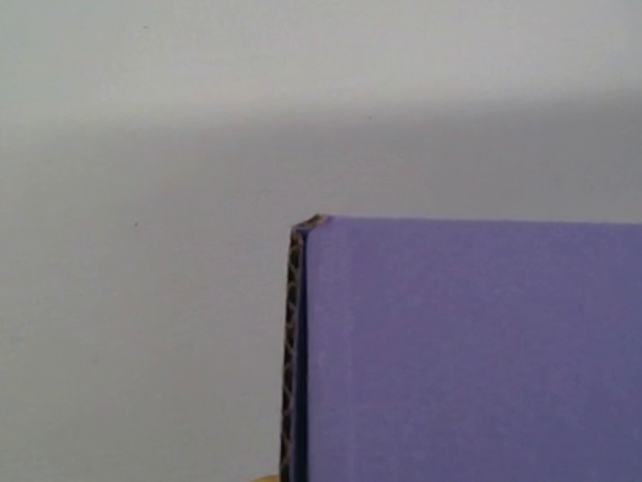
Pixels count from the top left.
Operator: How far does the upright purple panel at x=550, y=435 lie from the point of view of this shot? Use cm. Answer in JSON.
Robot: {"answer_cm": 5.9}
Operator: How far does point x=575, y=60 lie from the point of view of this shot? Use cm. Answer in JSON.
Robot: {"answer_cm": 25.7}
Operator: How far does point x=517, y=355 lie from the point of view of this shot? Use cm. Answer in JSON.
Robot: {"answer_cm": 6.4}
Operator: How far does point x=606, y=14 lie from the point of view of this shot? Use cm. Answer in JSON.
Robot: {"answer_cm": 27.0}
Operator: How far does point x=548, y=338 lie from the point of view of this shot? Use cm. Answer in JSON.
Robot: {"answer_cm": 6.6}
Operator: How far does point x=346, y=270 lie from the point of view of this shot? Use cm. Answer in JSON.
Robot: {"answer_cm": 6.9}
